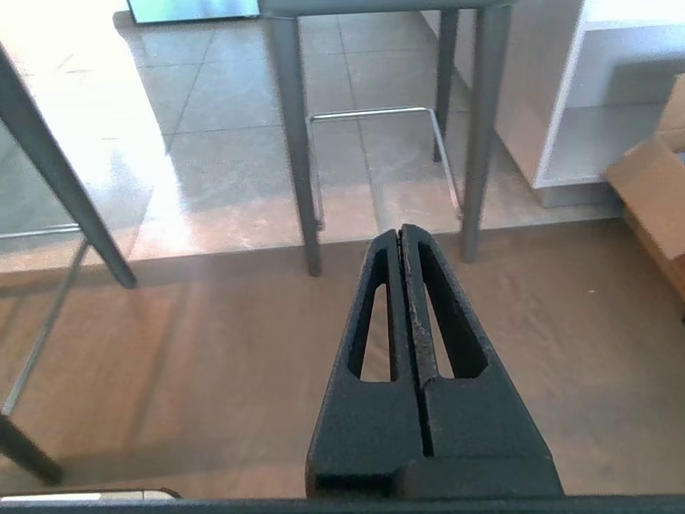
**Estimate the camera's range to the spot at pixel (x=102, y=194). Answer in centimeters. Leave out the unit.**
133.3

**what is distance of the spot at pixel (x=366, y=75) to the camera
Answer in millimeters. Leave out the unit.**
1817

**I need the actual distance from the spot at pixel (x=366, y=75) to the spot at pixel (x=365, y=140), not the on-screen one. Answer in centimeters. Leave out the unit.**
50.1

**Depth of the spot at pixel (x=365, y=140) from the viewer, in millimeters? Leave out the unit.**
1459

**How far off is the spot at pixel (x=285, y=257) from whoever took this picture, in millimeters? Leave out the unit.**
1098

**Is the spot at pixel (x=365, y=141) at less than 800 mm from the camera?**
No.

